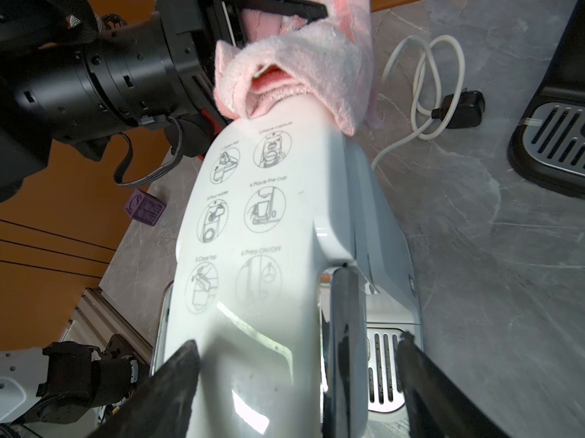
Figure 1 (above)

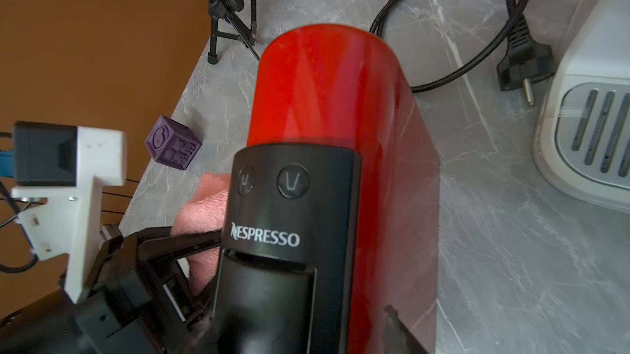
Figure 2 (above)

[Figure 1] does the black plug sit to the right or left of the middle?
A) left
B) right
B
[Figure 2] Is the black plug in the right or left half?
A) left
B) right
B
